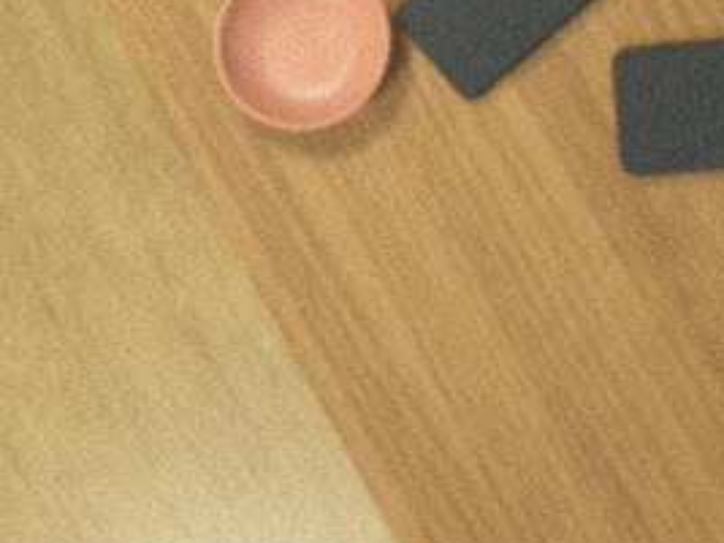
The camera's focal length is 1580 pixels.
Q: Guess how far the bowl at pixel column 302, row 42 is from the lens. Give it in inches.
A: approximately 37.0 in
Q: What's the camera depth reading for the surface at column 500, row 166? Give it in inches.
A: approximately 36.2 in
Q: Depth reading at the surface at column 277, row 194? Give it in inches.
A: approximately 37.2 in
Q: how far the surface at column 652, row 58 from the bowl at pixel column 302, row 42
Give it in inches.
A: approximately 8.1 in
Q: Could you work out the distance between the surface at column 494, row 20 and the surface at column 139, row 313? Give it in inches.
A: approximately 33.4 in
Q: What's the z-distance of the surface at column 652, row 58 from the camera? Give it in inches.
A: approximately 35.2 in
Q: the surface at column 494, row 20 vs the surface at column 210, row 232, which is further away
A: the surface at column 210, row 232
